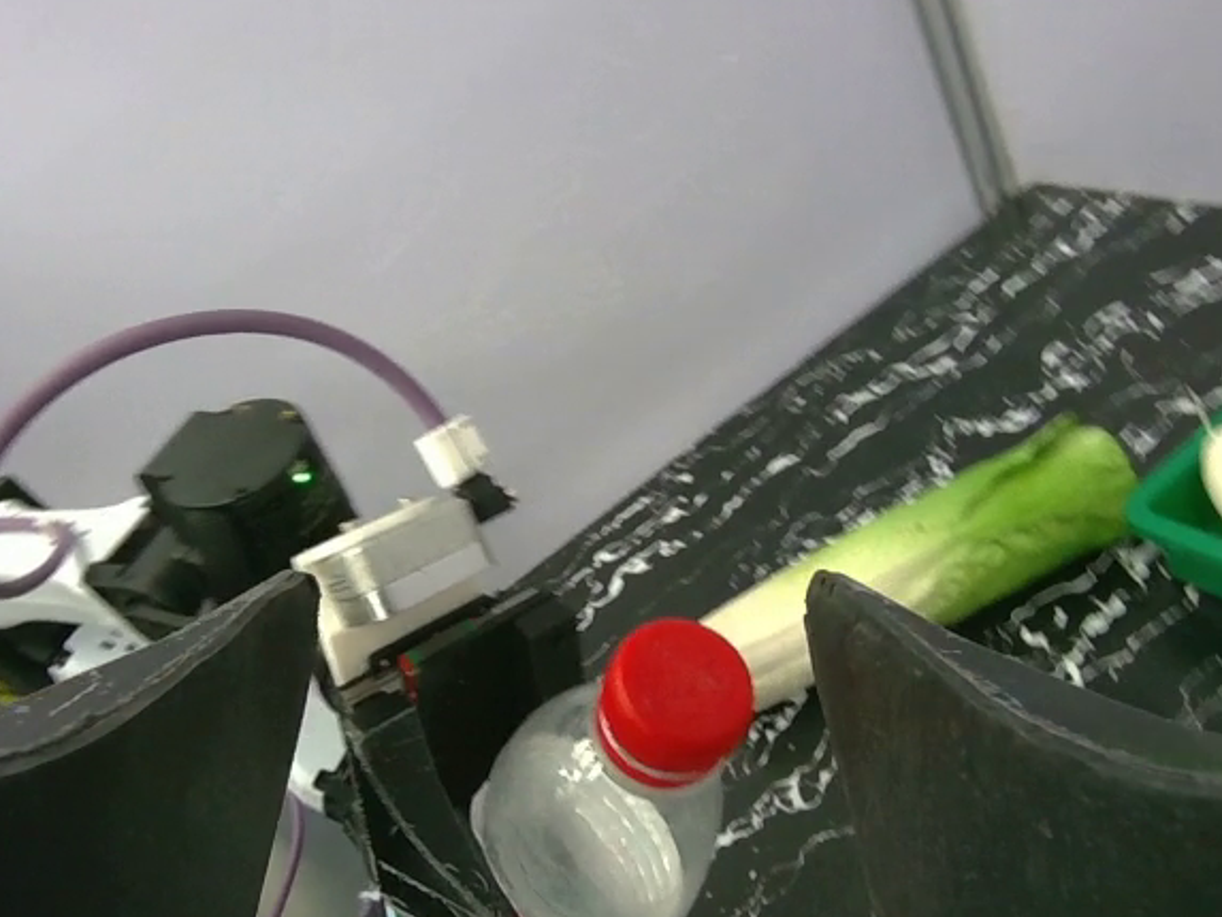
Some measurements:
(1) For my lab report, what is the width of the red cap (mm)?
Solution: ~34 mm.
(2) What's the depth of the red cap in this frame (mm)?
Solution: ~180 mm.
